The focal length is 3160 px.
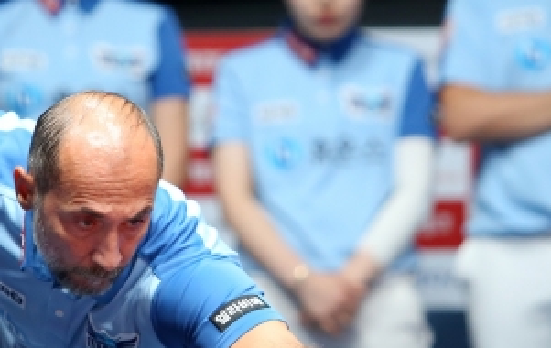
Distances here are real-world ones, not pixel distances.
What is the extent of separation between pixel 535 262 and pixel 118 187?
123 inches

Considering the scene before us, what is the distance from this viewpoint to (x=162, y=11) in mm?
8530

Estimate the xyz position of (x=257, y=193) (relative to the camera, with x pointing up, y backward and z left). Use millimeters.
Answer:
(-51, -8355, 48)

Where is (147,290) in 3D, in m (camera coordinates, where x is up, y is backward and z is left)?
(-0.19, -5.13, 0.21)

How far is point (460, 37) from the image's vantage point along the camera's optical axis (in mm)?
8130

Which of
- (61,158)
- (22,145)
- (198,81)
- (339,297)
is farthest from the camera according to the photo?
(198,81)

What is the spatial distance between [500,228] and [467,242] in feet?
0.54

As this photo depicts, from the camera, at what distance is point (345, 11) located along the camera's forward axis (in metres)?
8.36

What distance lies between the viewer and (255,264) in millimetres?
8163

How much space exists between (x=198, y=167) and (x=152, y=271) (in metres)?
4.14

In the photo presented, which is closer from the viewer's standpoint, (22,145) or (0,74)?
(22,145)

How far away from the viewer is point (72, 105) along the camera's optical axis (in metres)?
4.96

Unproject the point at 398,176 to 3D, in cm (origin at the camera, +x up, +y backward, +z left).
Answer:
(-1, -825, -32)

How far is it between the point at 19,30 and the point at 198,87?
3.54 feet

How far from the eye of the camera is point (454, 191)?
9.14 meters

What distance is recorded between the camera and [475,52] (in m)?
8.10

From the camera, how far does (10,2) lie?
28.0 feet

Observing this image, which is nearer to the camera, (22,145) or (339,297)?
(22,145)

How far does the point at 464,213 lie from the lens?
9106mm

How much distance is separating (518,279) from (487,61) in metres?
0.65

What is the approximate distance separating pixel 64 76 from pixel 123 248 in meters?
3.39

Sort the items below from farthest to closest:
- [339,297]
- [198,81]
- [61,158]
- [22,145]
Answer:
[198,81]
[339,297]
[22,145]
[61,158]

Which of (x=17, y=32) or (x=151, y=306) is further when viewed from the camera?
(x=17, y=32)
